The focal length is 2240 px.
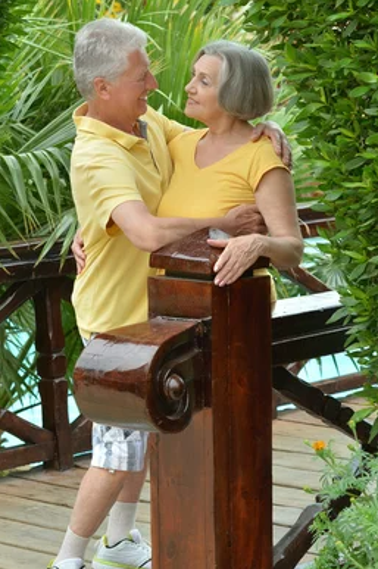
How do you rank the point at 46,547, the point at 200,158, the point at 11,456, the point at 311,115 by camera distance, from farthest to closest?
the point at 11,456
the point at 46,547
the point at 200,158
the point at 311,115

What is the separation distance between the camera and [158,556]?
17.4 feet

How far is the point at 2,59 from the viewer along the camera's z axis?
319 inches

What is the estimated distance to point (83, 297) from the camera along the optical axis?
5.90 meters

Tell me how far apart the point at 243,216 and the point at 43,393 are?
3.07 metres

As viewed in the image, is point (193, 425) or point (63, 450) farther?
point (63, 450)

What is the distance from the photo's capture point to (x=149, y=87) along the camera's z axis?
5743mm

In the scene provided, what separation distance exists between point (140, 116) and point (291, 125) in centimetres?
94

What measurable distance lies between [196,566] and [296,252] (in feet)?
2.53

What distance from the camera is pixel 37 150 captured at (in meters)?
8.01

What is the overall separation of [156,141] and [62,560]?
3.73 ft

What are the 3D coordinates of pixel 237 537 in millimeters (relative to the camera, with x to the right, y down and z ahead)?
(112, 586, 5187)

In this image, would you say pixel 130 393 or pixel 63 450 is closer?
pixel 130 393

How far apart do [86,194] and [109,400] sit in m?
0.78

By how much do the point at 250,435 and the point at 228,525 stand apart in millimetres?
218

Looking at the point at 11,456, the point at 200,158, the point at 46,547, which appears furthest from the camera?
the point at 11,456

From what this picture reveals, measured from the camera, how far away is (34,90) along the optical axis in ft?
27.7

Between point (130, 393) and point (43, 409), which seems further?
point (43, 409)

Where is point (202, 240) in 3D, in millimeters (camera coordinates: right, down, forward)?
(31, -102, 5171)

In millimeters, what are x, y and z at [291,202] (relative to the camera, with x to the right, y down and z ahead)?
(248, -198, 5385)

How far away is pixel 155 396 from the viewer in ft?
16.0

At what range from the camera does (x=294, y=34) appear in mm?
4782

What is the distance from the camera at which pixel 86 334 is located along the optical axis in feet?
19.4
